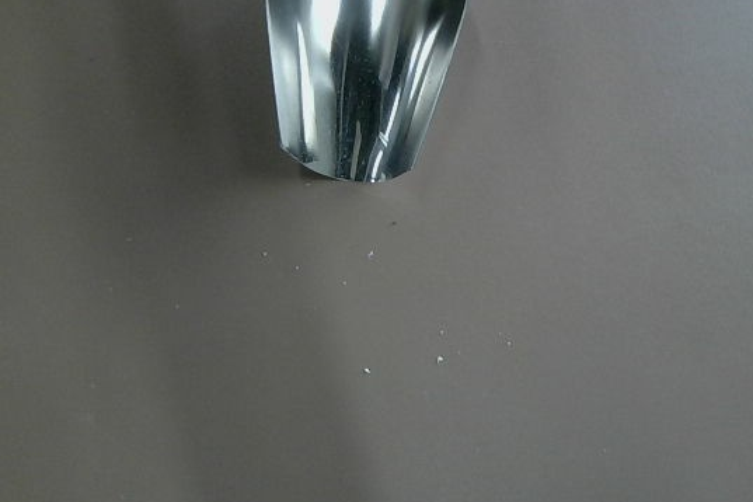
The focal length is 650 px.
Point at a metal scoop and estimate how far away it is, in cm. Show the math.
Location: (363, 32)
Edges: (267, 16), (463, 16)
Size in pixels = 463 - 267 = 196 px
Real size ~ 9.4 cm
Distance = focal length * real size / size in pixels = 650 * 9.4 / 196 = 31.2 cm
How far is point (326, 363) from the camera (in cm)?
34.7
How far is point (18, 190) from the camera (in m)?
0.342
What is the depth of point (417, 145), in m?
0.329
